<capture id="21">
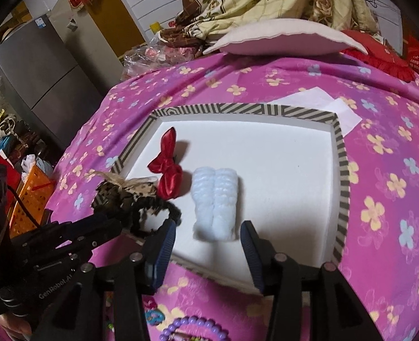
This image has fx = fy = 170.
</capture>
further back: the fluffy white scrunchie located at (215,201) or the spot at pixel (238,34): the spot at pixel (238,34)
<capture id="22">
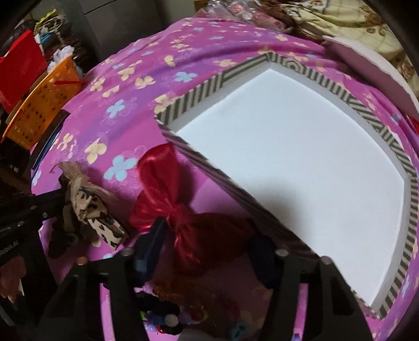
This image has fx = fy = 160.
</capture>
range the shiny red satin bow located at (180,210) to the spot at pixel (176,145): 6.6cm
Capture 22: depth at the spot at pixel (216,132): 16.6cm
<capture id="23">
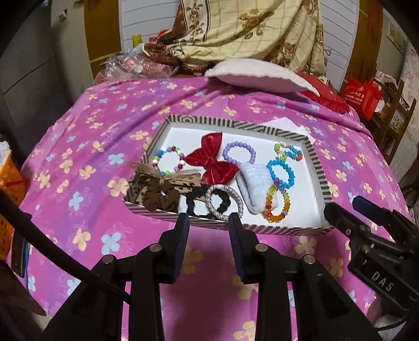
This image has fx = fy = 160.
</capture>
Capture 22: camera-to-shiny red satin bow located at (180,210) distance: 11.6cm
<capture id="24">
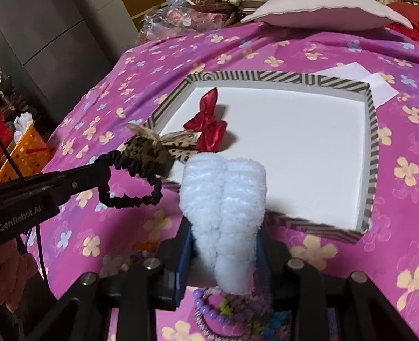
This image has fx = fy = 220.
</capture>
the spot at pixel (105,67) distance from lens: 133.2cm
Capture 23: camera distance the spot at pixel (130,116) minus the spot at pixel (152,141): 8.0cm
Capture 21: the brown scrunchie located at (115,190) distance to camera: 23.6cm
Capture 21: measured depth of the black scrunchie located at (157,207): 21.8cm
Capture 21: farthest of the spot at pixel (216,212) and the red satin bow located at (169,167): the red satin bow located at (169,167)
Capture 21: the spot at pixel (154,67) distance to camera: 72.9cm
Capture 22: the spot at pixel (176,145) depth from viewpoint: 15.1cm
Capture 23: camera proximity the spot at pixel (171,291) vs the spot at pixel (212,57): the spot at pixel (171,291)
